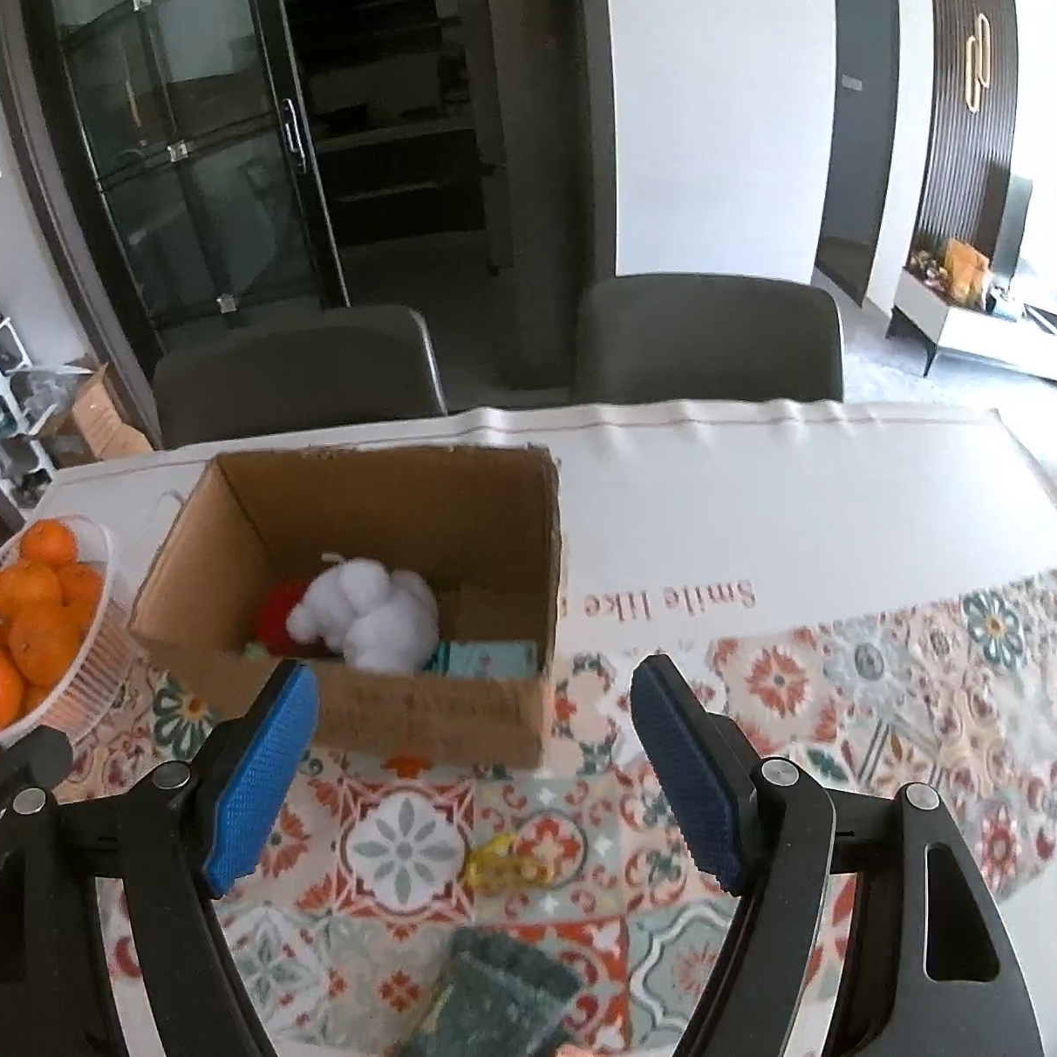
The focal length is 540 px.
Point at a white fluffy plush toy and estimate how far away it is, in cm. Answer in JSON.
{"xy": [369, 614], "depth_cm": 32.5}
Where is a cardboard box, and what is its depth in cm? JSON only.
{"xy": [88, 433], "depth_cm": 139.2}
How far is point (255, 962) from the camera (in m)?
0.247
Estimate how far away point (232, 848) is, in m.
0.067
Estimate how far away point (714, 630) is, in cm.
38.3
